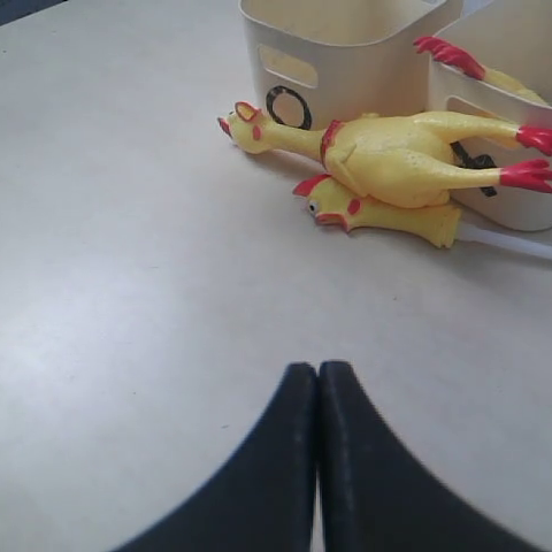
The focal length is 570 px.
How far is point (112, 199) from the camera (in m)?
0.595
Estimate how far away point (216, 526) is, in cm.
6.4
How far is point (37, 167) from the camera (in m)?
0.637
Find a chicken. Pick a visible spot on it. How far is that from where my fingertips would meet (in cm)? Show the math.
Where the fingertips would meet: pixel (315, 402), depth ≈ 12.0 cm
Chicken: pixel (392, 160), depth ≈ 48.7 cm
Forward = object depth - fingertip depth = 48.7 - 12.0 = 36.7 cm
Right of the fingertips ≈ 6.5 cm
Down from the fingertips ≈ -11.0 cm
Straight-line distance = sqrt(forward^2 + right^2 + down^2) = sqrt(36.7^2 + 6.5^2 + (-11.0)^2) = 38.9 cm
